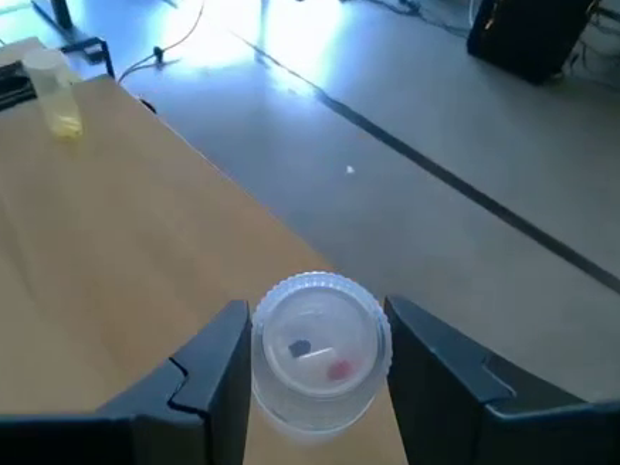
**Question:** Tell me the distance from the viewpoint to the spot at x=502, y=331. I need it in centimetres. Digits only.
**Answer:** 143.9

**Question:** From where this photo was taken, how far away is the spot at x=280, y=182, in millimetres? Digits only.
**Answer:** 1746

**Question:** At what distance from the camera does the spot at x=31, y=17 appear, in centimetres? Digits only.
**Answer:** 231.5

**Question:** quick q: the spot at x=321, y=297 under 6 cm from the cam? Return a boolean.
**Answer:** false

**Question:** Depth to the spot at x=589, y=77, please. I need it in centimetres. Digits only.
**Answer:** 255.9

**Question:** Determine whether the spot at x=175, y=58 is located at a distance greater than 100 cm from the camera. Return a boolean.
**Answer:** true

